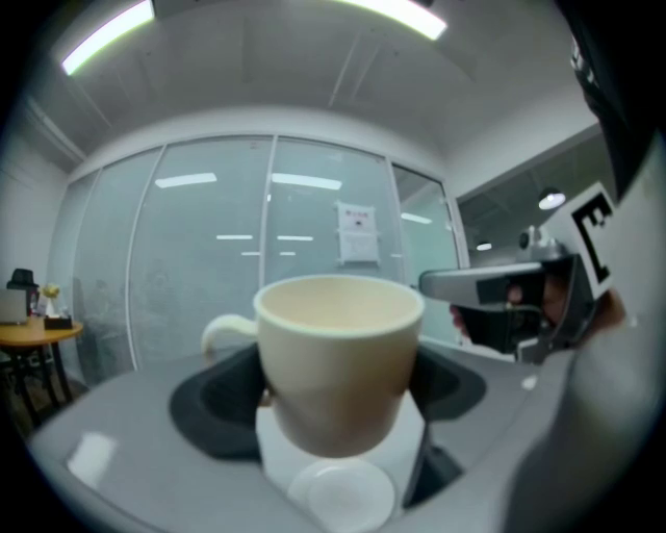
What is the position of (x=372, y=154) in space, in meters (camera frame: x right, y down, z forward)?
(0.372, -1.113, 1.319)

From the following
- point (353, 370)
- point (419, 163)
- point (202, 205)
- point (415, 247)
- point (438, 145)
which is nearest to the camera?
point (353, 370)

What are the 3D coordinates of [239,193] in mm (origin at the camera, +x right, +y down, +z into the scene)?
(-647, -517, 926)

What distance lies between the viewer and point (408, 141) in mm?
1558

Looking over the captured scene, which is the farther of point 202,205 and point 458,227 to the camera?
point 458,227

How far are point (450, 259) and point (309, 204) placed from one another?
5.247 ft

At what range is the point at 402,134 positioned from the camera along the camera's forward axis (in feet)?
5.06

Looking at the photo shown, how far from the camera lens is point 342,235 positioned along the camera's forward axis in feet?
3.58

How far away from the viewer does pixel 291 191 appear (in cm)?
103.4

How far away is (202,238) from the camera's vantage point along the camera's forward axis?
823 millimetres

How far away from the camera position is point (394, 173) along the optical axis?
4.695ft

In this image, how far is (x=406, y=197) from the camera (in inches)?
56.72

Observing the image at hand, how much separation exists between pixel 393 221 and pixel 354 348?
1378 millimetres

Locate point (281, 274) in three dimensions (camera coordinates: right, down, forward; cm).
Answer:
(-32.4, 3.8, 94.1)

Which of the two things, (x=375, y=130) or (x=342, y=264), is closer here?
(x=342, y=264)

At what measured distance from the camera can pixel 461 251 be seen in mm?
1496

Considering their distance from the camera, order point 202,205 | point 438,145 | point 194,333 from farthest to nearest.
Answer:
point 438,145, point 202,205, point 194,333

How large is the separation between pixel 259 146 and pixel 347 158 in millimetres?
747

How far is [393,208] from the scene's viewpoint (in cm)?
128.4

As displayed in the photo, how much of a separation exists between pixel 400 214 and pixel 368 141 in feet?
2.94

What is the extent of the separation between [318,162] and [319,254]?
774mm

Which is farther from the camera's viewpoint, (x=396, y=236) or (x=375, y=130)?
(x=375, y=130)

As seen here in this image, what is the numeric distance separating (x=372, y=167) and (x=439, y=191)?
1.04 meters
